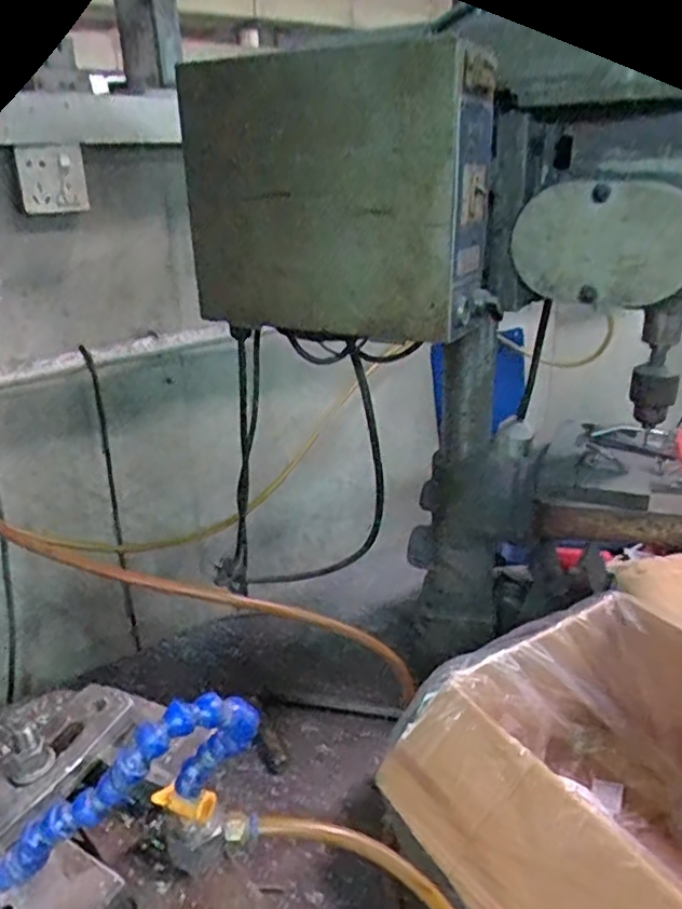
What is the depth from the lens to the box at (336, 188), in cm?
71.7
